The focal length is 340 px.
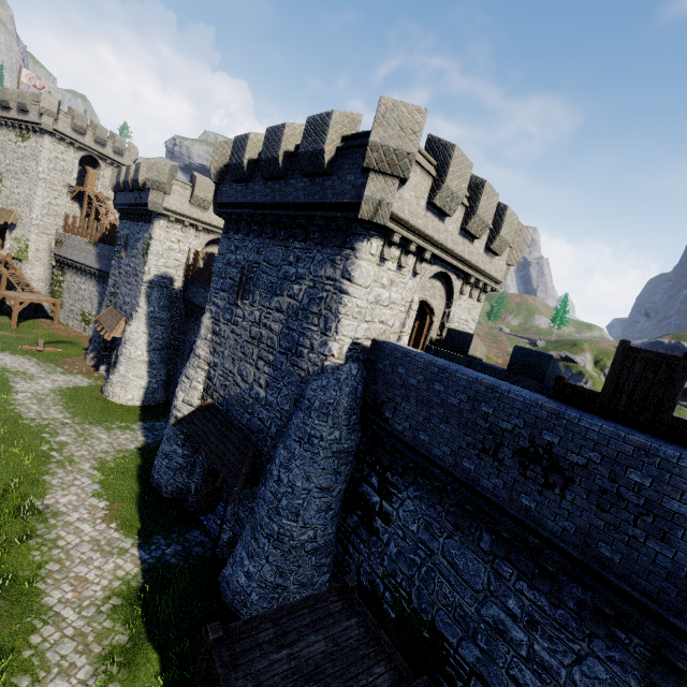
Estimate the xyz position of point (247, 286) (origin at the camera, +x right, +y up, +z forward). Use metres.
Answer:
(-4.18, 2.50, 14.96)

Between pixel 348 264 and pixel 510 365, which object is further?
pixel 510 365

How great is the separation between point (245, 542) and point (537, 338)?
80577 millimetres

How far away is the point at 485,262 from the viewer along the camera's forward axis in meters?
15.4

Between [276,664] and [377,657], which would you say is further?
[377,657]

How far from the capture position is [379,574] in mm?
11023

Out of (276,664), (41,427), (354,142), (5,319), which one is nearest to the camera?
(276,664)

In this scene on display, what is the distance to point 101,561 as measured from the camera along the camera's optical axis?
12.5 metres

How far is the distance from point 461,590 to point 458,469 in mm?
3139

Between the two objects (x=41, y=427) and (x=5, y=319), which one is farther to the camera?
(x=5, y=319)

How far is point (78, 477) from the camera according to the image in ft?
54.3

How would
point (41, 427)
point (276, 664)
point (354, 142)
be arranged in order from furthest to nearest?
point (41, 427) > point (354, 142) > point (276, 664)

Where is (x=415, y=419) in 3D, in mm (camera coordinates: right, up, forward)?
(2126, -2220, 10078)

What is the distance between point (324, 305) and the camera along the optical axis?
37.9 feet

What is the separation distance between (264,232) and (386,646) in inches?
560

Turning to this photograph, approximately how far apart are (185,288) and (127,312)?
495 centimetres

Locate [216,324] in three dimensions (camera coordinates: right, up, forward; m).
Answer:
(-6.13, 0.91, 16.56)

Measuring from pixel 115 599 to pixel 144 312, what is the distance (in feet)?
61.0

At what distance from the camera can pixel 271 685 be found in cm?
709

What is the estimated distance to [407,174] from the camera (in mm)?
9695

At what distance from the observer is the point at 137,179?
79.2 feet

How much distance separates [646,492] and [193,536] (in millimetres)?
15816

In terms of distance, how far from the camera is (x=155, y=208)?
76.7 feet
